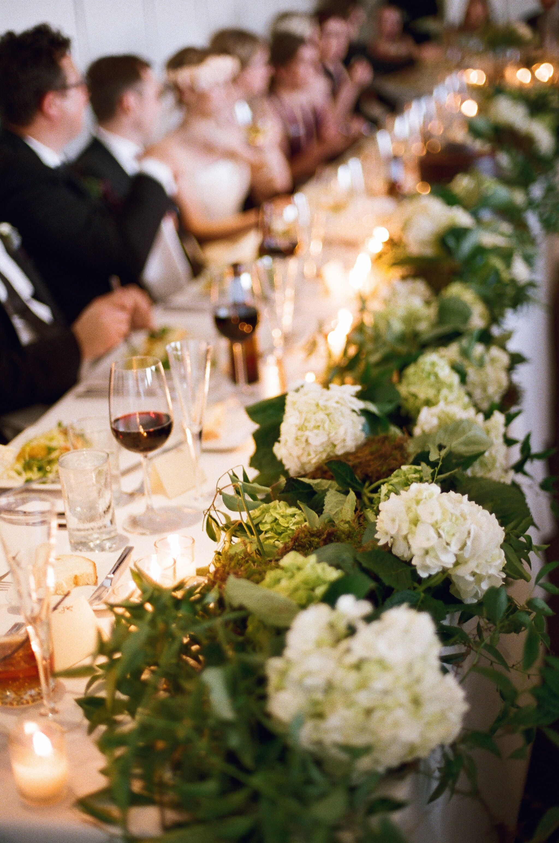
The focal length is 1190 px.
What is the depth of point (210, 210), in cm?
378.9
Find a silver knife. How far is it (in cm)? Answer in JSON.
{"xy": [110, 577], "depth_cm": 128.5}
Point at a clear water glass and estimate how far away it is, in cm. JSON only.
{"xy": [88, 500], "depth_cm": 135.3}
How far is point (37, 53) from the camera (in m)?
2.42
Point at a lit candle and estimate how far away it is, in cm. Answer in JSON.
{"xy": [39, 760], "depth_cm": 102.1}
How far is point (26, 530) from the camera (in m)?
1.06
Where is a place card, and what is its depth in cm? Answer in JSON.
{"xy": [73, 632], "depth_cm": 117.5}
